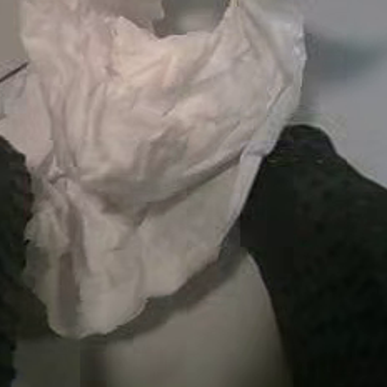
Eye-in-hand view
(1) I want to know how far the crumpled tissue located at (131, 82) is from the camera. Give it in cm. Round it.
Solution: Depth: 9 cm.
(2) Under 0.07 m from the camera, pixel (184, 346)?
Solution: No.
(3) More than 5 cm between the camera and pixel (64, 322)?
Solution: Yes.
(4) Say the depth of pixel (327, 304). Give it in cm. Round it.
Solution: Somewhere near 8 cm.
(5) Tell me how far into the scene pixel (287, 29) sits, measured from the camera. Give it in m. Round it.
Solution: Maybe 0.09 m.
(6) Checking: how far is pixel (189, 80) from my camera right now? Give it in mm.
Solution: 89 mm, roughly.
